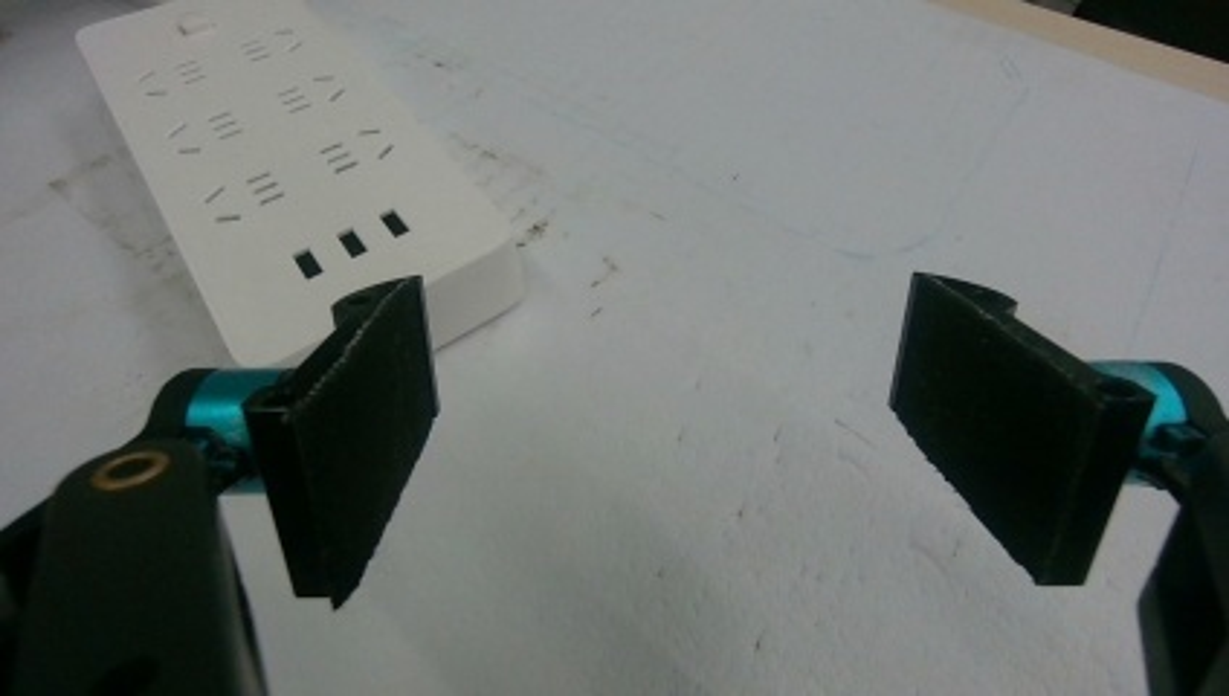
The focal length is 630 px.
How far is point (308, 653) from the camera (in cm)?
15.1
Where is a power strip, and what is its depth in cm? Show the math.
Position in the image: (323, 204)
Opposite edges: (173, 231), (410, 115)
Apparent size = √((410 - 173)² + (231 - 115)²) = 264 px
Actual size ≈ 8.5 cm
Distance = focal length · actual size / apparent size = 630 · 8.5 / 264 = 20.3 cm
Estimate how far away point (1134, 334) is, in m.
0.208
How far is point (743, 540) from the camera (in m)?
0.168
